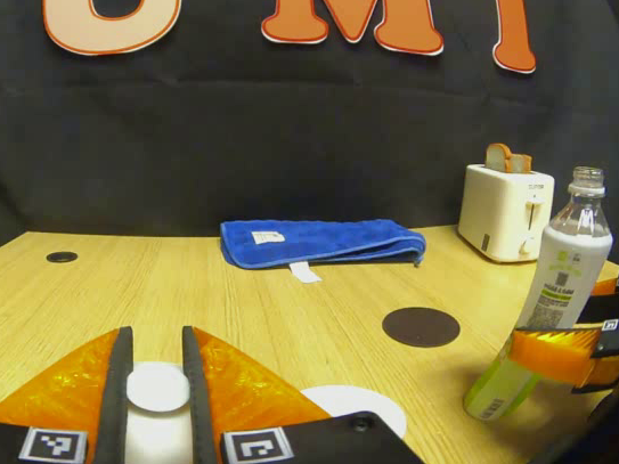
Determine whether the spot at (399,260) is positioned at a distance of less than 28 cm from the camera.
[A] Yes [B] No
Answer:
[B] No
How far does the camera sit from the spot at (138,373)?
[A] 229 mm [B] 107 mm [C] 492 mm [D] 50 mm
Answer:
[B] 107 mm
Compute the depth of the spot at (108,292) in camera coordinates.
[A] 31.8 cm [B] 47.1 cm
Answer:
[B] 47.1 cm
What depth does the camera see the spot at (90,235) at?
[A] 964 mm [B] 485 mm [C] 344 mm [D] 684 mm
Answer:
[D] 684 mm
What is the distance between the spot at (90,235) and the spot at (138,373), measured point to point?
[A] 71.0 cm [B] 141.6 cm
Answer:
[A] 71.0 cm
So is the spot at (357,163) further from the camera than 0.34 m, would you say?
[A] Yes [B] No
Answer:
[A] Yes
